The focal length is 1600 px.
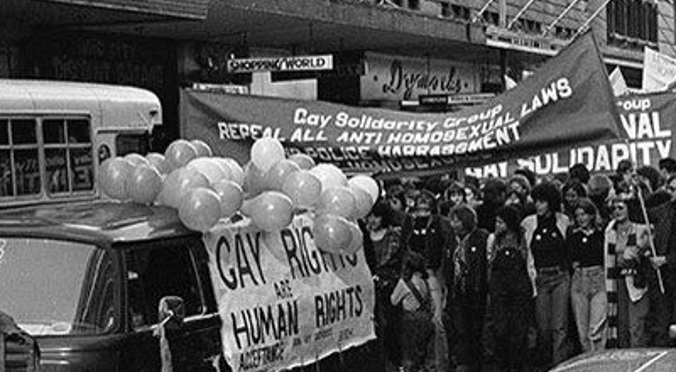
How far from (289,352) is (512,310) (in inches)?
185

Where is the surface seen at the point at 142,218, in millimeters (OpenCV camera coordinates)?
(-1062, 179, 8744)

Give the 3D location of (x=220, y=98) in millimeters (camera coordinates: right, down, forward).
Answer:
(-939, -697, 12809)

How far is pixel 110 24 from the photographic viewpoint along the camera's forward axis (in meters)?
23.8

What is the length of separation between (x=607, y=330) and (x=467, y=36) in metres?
18.2

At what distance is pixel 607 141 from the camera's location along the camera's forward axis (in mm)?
13105

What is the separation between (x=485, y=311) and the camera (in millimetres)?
14422

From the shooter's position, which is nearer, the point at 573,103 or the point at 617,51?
the point at 573,103

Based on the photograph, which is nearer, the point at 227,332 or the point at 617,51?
the point at 227,332

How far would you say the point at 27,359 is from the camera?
7738 mm

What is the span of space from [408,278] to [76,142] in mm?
5233

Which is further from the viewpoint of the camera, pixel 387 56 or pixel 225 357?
pixel 387 56

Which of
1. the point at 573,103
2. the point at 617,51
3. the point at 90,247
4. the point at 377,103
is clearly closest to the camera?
the point at 90,247

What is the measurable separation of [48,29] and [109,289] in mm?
16229

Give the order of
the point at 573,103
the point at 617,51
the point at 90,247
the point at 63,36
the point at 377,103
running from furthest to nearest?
the point at 617,51, the point at 377,103, the point at 63,36, the point at 573,103, the point at 90,247

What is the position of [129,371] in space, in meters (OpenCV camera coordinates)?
(-1.03, 0.92, 7.97)

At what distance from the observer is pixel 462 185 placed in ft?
57.9

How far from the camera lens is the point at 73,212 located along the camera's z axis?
880 centimetres

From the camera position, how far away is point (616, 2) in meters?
47.9

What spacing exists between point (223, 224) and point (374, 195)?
203 centimetres

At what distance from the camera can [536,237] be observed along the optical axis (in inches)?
557

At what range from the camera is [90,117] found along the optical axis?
17.4 m

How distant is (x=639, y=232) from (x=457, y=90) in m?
22.3
